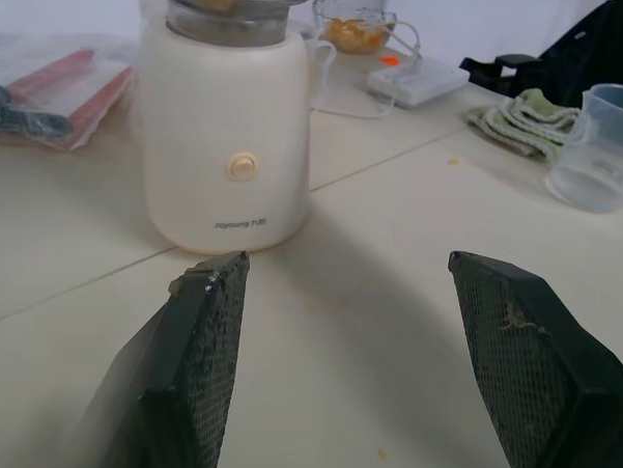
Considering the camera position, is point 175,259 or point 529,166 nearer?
point 175,259

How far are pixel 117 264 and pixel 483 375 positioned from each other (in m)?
0.277

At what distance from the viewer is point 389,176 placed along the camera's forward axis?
433mm

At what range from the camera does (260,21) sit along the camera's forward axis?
9.21 inches

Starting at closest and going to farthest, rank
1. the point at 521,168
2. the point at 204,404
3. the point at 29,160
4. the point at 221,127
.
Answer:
the point at 204,404
the point at 221,127
the point at 29,160
the point at 521,168

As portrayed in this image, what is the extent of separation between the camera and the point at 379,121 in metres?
0.536

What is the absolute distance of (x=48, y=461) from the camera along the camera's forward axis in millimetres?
194

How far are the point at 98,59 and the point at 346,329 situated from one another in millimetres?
439

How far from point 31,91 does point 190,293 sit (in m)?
0.419

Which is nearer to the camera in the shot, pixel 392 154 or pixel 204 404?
pixel 204 404

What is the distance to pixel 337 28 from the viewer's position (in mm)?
708

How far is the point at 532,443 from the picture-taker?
0.066 m

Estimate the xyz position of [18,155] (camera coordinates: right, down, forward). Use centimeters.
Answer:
(-29.0, -7.8, 39.8)

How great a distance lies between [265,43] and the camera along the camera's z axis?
0.248 meters

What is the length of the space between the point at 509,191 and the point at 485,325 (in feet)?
1.353

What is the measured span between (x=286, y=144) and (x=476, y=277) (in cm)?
21.1

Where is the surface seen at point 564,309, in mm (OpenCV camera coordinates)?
(43, 13, 69)

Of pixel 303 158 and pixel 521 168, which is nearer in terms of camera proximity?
pixel 303 158

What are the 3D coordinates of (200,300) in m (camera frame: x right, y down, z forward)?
(-0.019, 0.012, 0.071)

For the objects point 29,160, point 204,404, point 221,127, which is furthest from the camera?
point 29,160

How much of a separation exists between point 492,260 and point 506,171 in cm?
43.7

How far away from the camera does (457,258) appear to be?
0.101 m

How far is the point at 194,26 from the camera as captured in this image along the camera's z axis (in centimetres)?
23.9
